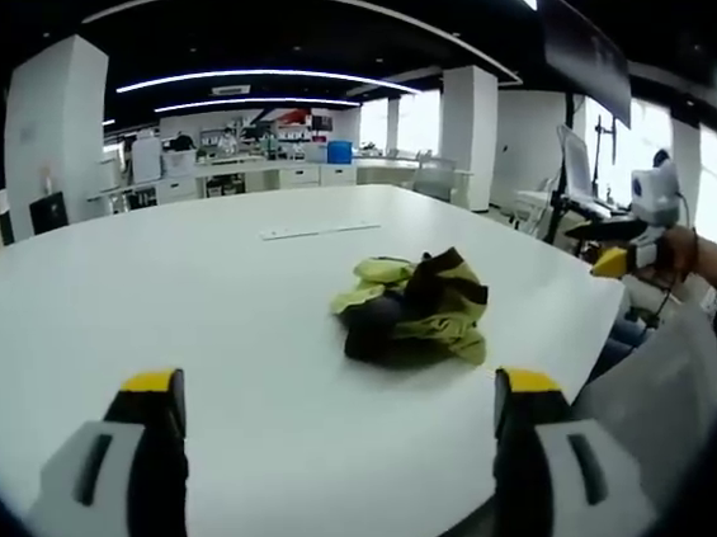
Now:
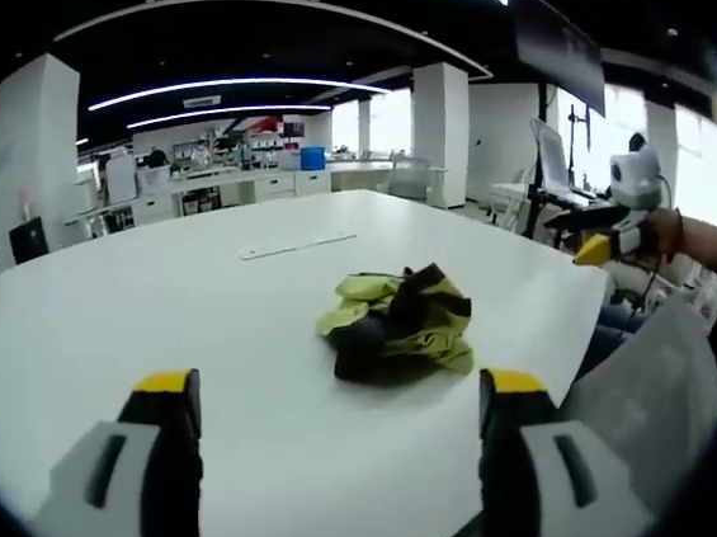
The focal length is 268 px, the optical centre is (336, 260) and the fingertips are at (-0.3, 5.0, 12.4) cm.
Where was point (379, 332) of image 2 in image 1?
[393, 312]
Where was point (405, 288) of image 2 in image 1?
[422, 270]
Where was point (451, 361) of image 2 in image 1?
[463, 349]
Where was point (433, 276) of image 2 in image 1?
[451, 259]
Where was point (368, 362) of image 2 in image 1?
[379, 343]
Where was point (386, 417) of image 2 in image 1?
[396, 399]
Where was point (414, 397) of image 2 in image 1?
[425, 382]
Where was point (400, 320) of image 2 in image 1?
[415, 301]
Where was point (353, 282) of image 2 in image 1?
[372, 265]
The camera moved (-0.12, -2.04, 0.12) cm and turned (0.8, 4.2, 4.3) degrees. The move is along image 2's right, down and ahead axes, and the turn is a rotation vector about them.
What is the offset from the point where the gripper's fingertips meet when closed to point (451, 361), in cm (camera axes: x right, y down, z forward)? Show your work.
Match in image 1: (463, 349)
Lens distortion: too large to triangulate
Depth ≈ 26.1 cm
Right of the camera ≈ 12.6 cm
Down from the camera ≈ 11.1 cm
Offset = (right, down, depth) - fingertips = (12.6, 11.1, 26.1) - (-0.3, 5.0, 12.4) = (12.9, 6.1, 13.7) cm
Between the fingers? no
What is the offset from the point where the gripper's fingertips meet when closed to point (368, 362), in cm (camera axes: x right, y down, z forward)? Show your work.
Match in image 1: (379, 343)
Lens distortion: too large to triangulate
Depth ≈ 25.4 cm
Right of the camera ≈ 3.2 cm
Down from the camera ≈ 10.2 cm
Offset = (right, down, depth) - fingertips = (3.2, 10.2, 25.4) - (-0.3, 5.0, 12.4) = (3.5, 5.2, 13.0) cm
Between the fingers? no
